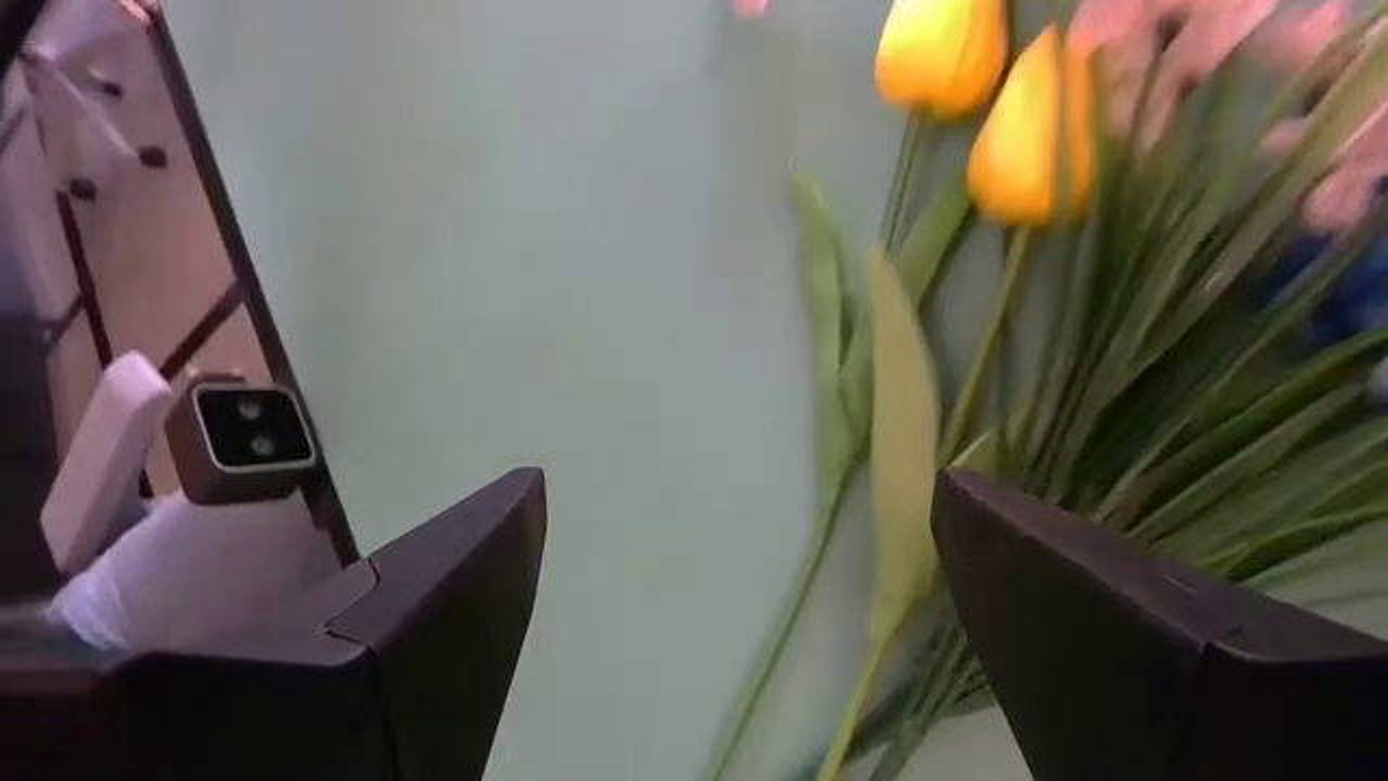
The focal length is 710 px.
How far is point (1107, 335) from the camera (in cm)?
15.6
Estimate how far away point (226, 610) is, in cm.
54.8
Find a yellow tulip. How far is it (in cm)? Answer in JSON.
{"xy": [1013, 172], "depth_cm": 17.2}
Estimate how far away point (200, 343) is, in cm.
187.0
